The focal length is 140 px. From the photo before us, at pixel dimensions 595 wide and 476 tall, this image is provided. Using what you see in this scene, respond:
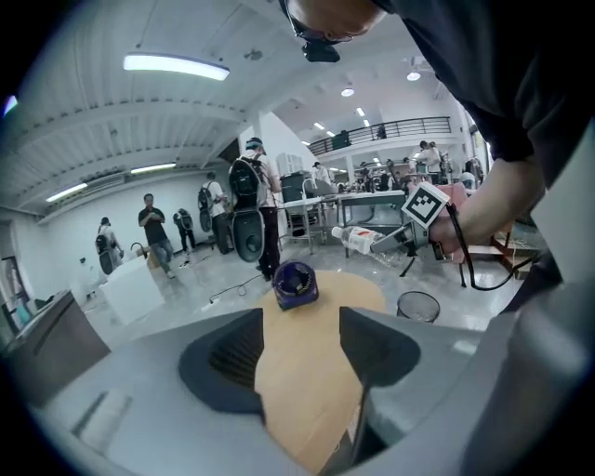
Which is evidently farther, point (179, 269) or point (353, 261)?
point (179, 269)

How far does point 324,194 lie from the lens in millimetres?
2285

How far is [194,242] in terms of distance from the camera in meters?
3.733

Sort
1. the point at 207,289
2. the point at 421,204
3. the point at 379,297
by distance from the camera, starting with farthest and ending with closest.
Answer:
the point at 207,289 > the point at 379,297 > the point at 421,204

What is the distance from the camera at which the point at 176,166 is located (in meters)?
3.233

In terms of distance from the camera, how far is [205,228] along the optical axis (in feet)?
9.199

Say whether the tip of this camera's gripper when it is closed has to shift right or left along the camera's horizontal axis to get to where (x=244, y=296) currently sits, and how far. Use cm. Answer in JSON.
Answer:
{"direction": "left", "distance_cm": 56.9}

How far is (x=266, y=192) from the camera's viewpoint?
3.871 ft

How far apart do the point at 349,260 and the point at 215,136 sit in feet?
13.149

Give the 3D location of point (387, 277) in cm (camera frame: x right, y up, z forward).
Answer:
(86.1, -36.2, 121.1)

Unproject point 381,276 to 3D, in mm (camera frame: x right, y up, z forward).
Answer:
(820, -358, 1249)

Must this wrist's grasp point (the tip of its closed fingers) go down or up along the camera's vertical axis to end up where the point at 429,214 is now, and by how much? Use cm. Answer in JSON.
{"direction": "up", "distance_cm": 10.1}

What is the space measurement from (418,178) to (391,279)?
218.0 centimetres

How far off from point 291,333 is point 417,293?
0.736 meters

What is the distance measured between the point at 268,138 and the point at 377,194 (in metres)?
2.243

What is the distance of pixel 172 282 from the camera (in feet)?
6.098

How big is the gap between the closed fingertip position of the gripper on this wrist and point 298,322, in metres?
0.413

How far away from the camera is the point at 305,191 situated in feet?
7.811

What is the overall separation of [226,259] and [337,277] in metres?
2.393

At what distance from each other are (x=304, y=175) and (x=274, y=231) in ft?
5.083

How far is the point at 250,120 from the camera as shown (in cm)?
213.7

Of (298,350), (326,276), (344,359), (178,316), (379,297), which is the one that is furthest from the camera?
(178,316)

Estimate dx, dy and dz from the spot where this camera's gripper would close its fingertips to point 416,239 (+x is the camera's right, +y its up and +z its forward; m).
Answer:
(0.223, 0.055, 0.120)

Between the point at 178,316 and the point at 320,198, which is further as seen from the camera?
the point at 320,198

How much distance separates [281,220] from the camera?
2653 mm

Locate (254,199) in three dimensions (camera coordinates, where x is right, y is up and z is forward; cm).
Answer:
(-38.3, 35.4, 115.4)

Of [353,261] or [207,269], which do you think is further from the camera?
[207,269]
